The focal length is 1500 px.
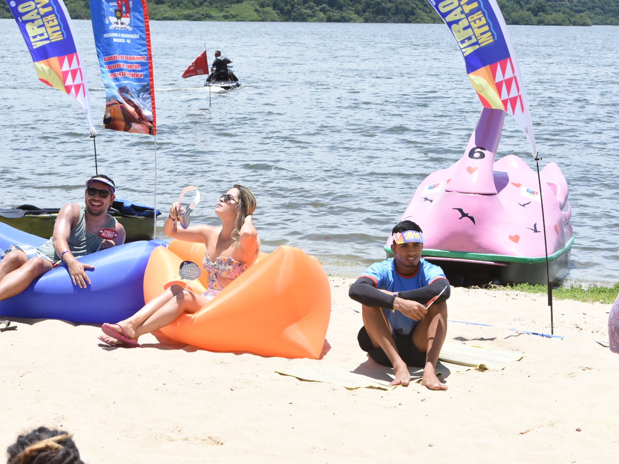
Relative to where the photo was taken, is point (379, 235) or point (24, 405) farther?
point (379, 235)

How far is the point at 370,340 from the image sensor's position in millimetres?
9198

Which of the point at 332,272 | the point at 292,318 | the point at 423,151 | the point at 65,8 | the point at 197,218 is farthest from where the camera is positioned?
the point at 423,151

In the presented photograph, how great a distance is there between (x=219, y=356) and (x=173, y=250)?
6.66 ft

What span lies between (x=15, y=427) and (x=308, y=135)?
25528 millimetres

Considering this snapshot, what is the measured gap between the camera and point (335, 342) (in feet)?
33.9

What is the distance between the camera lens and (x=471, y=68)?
36.2 ft

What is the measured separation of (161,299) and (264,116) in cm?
2840

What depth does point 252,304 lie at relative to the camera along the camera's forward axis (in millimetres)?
9521

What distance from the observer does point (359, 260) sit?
17.1 metres

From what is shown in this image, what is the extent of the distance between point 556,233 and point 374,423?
7525mm

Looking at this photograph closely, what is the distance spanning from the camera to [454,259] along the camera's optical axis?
1391cm

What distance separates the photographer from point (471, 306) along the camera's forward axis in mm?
12189

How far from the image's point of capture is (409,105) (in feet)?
134

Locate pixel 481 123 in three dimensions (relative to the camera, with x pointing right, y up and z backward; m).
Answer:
(1.73, 1.09, -15.11)

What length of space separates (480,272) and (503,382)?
5577 millimetres

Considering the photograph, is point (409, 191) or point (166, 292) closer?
point (166, 292)

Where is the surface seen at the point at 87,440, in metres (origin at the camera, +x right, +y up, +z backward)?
(-1.04, -0.97, -6.99)

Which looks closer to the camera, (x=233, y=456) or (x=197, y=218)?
(x=233, y=456)

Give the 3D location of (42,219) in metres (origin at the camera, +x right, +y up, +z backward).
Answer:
(-2.73, 0.12, -15.34)

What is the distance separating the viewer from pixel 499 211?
14184 mm

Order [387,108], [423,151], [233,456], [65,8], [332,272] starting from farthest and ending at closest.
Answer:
[387,108], [423,151], [332,272], [65,8], [233,456]

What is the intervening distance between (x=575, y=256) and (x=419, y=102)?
81.6 feet
